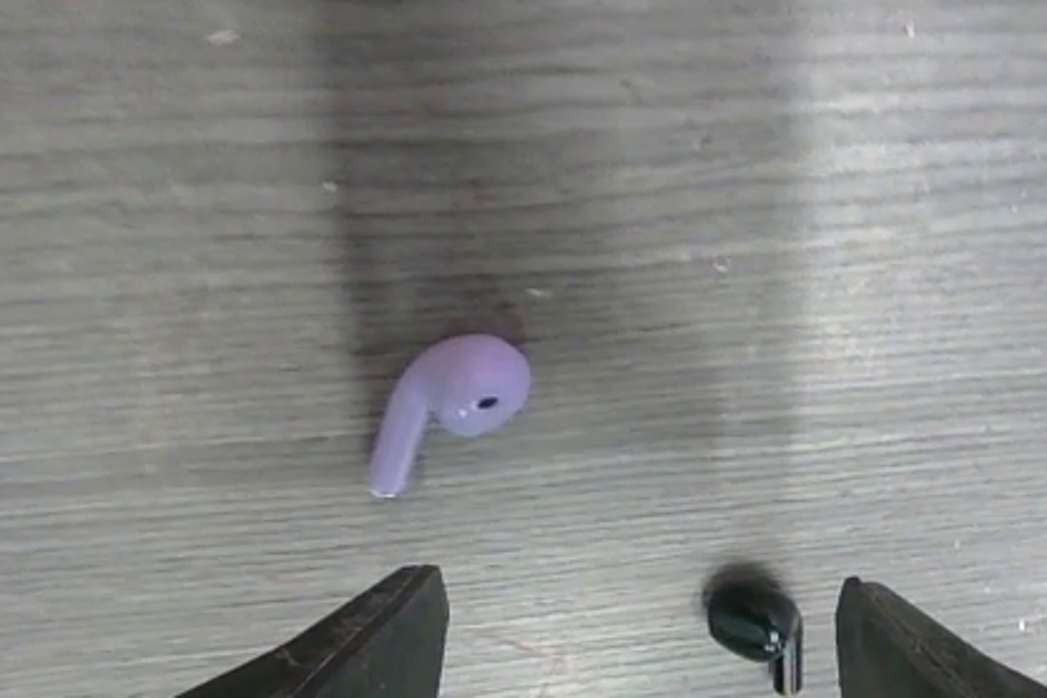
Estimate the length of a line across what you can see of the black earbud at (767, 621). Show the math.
Actual size ≈ 1.5 cm
Endpoints: (736, 653), (791, 598)
Size in pixels = sqrt((791 - 736)^2 + (653 - 598)^2) = 78 px
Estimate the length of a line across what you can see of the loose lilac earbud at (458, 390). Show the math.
Actual size ≈ 2.8 cm
Endpoints: (372, 449), (518, 351)
Size in pixels = sqrt((518 - 372)^2 + (449 - 351)^2) = 176 px
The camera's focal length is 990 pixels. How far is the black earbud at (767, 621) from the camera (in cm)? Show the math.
Distance from the camera = focal length * actual size / size in pixels = 990 * 1.5 / 78 = 19.0 cm
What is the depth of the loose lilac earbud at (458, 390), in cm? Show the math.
Distance from the camera = focal length * actual size / size in pixels = 990 * 2.8 / 176 = 15.8 cm
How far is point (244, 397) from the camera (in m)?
0.15
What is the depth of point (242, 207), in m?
0.13
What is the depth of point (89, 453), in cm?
14.8
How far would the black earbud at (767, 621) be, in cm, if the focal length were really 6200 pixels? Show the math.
Distance from the camera = focal length * actual size / size in pixels = 6200 * 1.5 / 78 = 119.2 cm
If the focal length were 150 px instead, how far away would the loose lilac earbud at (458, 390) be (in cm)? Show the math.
Distance from the camera = focal length * actual size / size in pixels = 150 * 2.8 / 176 = 2.4 cm
